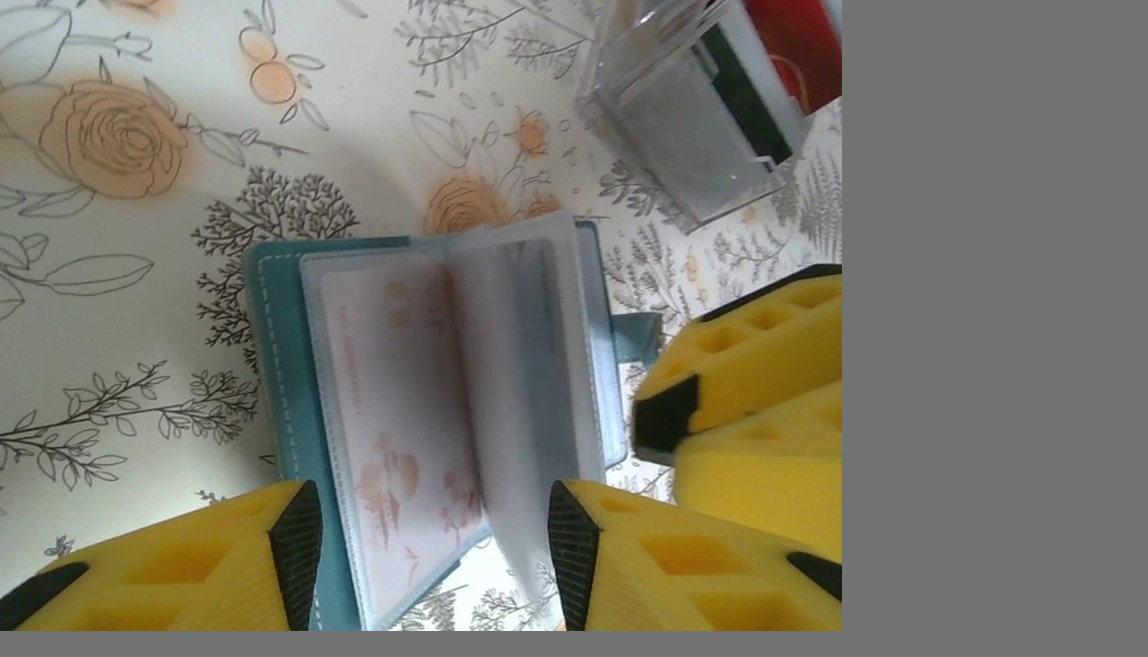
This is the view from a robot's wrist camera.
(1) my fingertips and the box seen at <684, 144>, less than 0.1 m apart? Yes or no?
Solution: no
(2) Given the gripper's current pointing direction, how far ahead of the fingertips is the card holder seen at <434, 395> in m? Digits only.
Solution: 0.046
